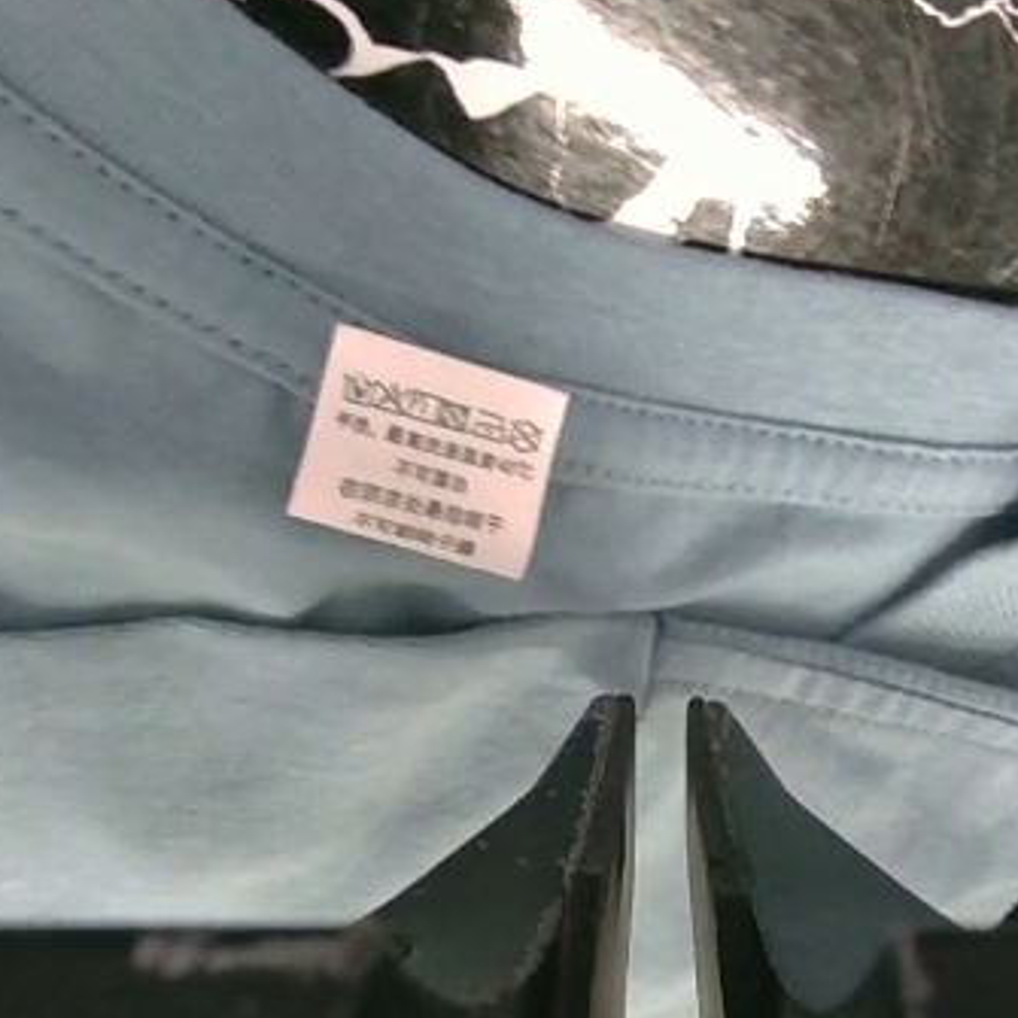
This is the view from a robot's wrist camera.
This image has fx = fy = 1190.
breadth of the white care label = 3 cm
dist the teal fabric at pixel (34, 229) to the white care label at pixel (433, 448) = 4 cm
